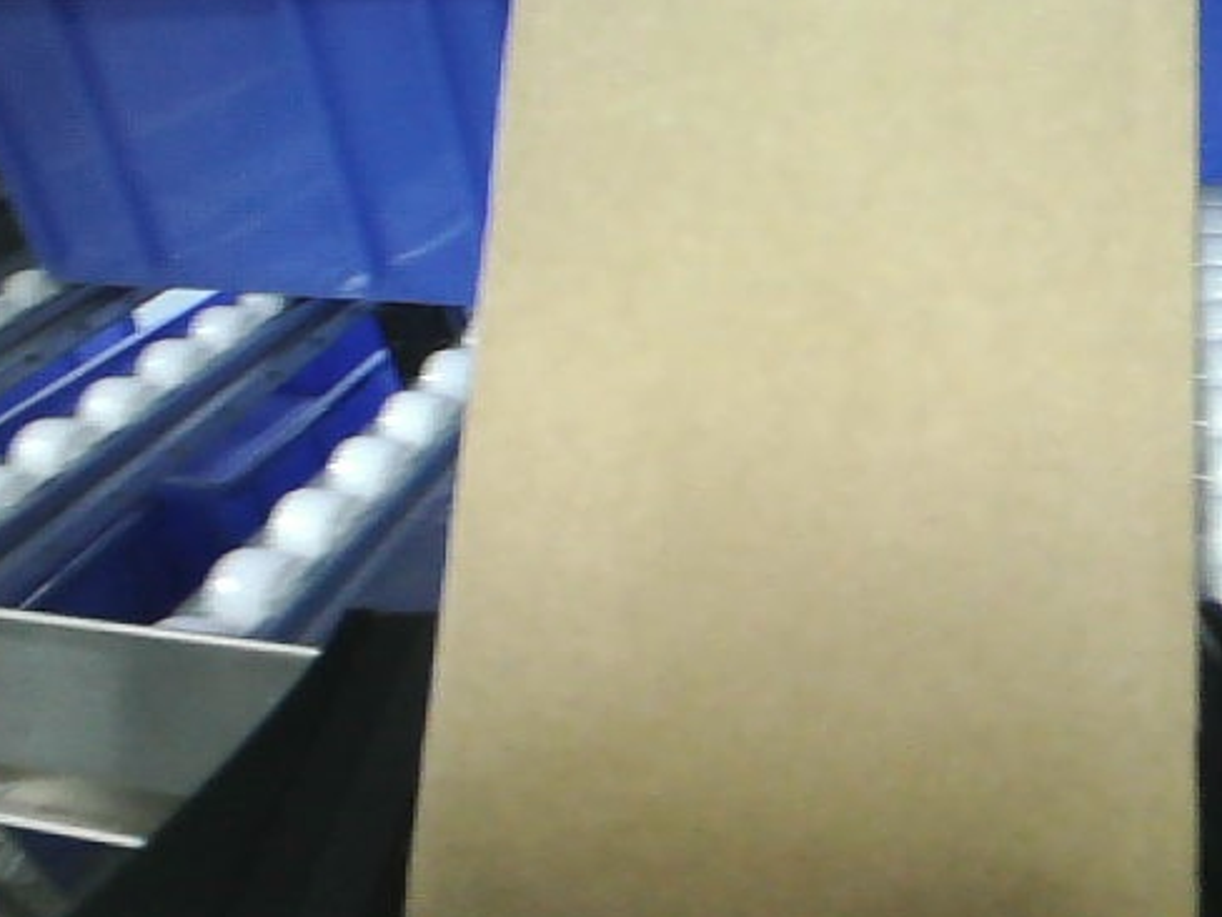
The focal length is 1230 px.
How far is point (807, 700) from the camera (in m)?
0.08
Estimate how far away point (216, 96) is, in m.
0.58
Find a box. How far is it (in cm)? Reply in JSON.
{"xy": [817, 419], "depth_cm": 8.3}
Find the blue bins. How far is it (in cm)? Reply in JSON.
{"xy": [244, 68], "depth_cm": 56.4}
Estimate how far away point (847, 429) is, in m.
0.08
